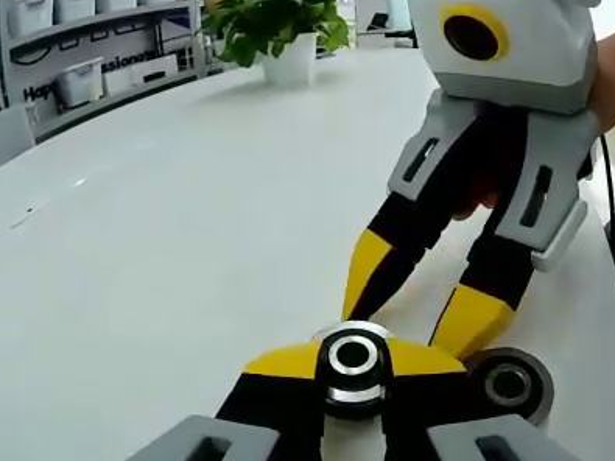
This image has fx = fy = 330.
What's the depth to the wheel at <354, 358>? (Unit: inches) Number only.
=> 5.0
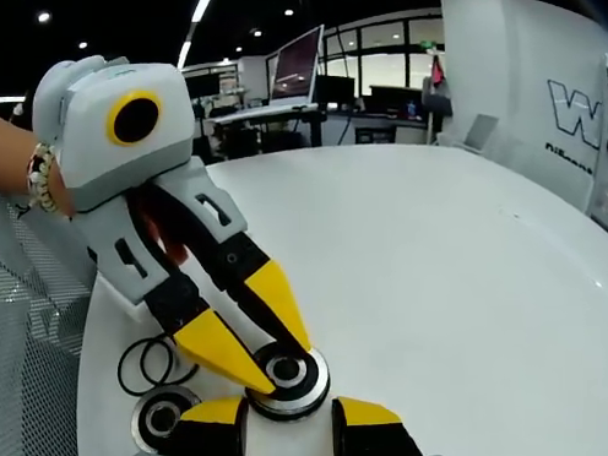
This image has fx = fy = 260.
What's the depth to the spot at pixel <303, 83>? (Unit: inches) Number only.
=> 24.5
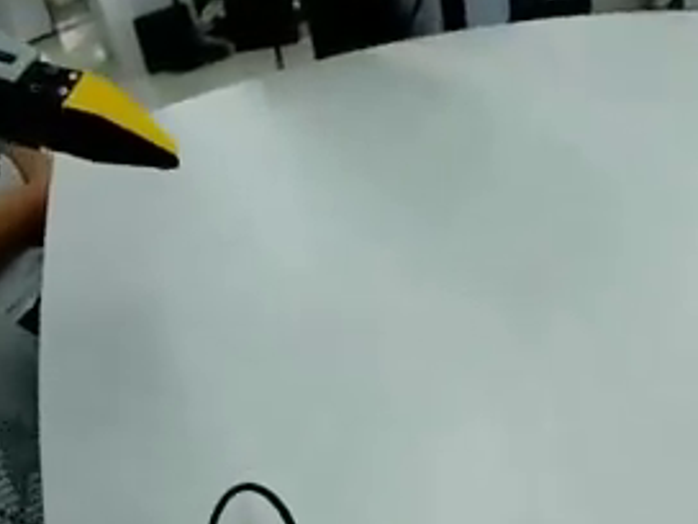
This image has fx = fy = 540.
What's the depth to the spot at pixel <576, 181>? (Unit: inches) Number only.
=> 11.3
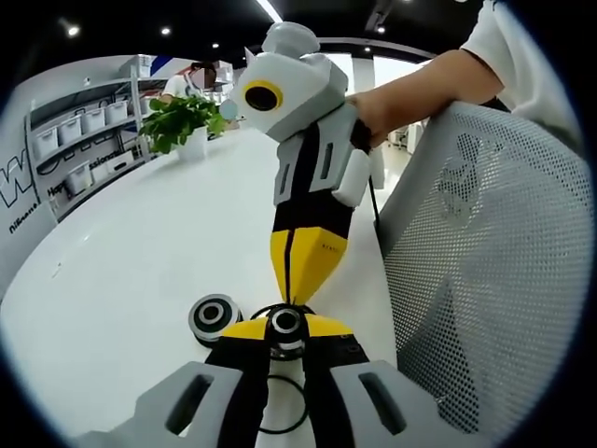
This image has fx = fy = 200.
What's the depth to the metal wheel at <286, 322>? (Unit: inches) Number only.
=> 5.0
